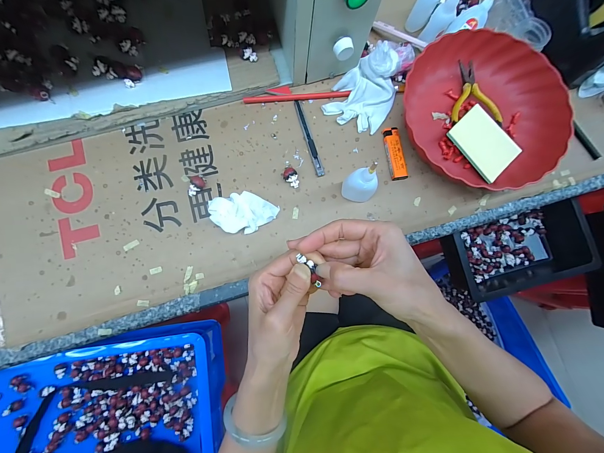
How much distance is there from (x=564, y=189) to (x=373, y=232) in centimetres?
42.8

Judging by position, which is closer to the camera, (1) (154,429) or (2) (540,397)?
(2) (540,397)

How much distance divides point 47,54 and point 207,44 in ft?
0.73

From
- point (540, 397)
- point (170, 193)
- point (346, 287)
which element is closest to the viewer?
point (346, 287)

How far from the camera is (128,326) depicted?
1.191 ft

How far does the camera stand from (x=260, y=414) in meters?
0.26

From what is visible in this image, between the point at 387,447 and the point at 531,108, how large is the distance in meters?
0.51

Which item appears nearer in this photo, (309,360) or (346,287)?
(346,287)

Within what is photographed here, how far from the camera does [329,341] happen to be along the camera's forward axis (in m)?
0.43

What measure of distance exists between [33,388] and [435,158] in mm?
928

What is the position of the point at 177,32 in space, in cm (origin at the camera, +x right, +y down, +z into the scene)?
(-18.9, -29.6, 40.0)

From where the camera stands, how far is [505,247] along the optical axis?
0.66 meters

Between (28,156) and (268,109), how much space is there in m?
0.35

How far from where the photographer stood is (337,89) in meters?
0.41

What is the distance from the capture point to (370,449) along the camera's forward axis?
23.6 centimetres

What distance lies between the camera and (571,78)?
44.6cm

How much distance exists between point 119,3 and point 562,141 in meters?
0.68

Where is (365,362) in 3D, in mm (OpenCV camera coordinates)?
(94, 200, 386)

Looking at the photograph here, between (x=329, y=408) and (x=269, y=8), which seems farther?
(x=269, y=8)

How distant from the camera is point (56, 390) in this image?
564 millimetres

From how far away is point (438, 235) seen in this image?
40.8 cm

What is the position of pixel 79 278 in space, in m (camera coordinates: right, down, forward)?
(-0.306, 0.071, 0.361)

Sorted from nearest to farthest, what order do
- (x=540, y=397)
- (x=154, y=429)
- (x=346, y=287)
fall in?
(x=346, y=287) < (x=540, y=397) < (x=154, y=429)
